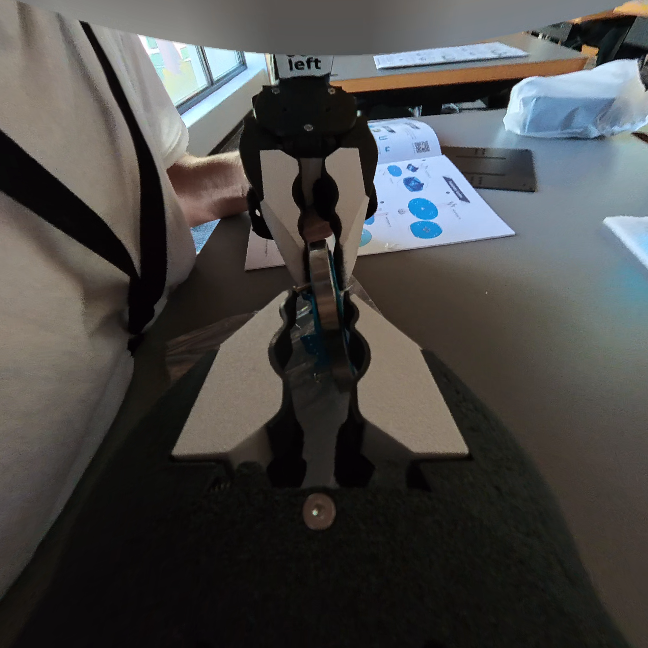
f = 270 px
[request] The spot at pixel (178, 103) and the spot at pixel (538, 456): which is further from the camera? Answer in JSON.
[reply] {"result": "spot at pixel (178, 103)"}
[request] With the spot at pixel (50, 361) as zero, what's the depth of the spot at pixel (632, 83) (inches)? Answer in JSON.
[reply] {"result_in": 8.6}
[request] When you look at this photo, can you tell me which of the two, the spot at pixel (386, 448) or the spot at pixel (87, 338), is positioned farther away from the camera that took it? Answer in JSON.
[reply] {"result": "spot at pixel (87, 338)"}
